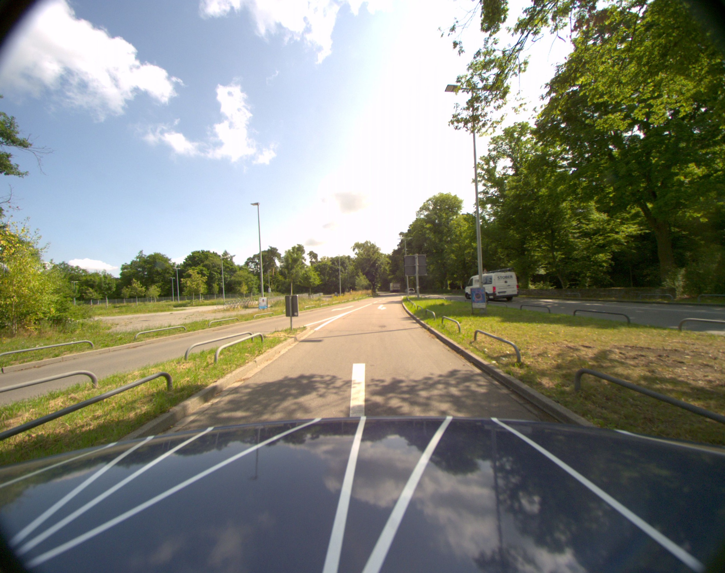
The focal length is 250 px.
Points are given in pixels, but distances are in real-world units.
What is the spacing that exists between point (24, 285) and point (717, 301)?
33570 mm

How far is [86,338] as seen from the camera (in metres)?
10.9

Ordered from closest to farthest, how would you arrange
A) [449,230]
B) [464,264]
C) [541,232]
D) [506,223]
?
[541,232]
[506,223]
[464,264]
[449,230]

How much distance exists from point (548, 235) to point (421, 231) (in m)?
40.2

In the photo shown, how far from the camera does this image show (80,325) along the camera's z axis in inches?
456

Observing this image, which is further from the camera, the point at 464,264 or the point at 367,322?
the point at 464,264

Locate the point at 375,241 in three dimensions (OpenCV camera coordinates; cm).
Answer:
(288, -1219, 6509)

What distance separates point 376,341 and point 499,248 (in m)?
31.6

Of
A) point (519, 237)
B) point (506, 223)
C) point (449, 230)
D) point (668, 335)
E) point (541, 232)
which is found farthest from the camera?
point (449, 230)

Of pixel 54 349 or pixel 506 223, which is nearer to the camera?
pixel 54 349

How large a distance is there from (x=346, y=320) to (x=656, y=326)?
38.4 ft

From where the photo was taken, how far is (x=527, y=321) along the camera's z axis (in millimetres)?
9434

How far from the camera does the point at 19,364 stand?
6760mm

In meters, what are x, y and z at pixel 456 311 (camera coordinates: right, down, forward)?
(4.82, 1.13, 13.26)

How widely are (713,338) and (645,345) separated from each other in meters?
3.12

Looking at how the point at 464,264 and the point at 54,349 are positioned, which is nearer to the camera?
the point at 54,349

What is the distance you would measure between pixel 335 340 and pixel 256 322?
7846 mm

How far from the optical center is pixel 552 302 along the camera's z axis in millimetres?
18178

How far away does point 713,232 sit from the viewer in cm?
2620

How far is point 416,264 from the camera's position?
87.9 feet

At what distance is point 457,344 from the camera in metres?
6.74

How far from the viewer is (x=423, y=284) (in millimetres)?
74530

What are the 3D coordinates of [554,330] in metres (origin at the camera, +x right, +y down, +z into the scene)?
(5.58, 1.20, 7.44)
